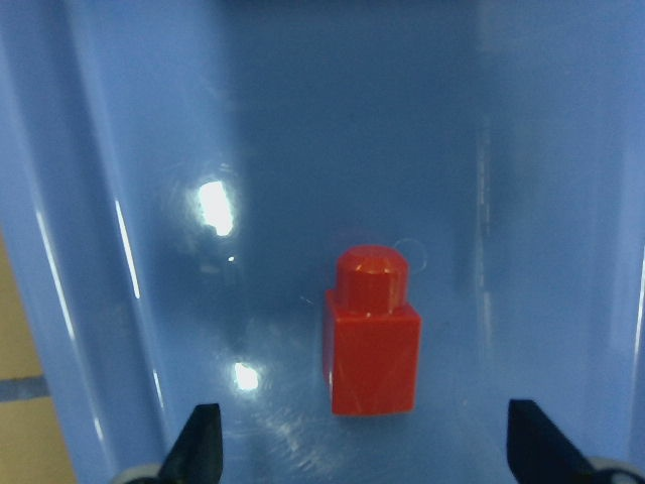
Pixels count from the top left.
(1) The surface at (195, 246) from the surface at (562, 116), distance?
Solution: The direct distance between the surface at (195, 246) and the surface at (562, 116) works out to 15.1 cm.
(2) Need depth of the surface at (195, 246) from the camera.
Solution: The surface at (195, 246) sits 17.7 cm from the camera.
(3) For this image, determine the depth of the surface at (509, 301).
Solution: From the lens, the surface at (509, 301) is about 20.0 cm away.
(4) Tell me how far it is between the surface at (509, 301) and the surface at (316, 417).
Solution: The segment joining the surface at (509, 301) and the surface at (316, 417) has a length of 9.7 cm.
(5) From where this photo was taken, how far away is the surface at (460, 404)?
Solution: From where the picture was taken, the surface at (460, 404) is about 21.0 cm away.
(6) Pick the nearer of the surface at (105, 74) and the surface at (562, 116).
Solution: Measured from the camera, the closer of the surface at (105, 74) and the surface at (562, 116) is the surface at (105, 74).
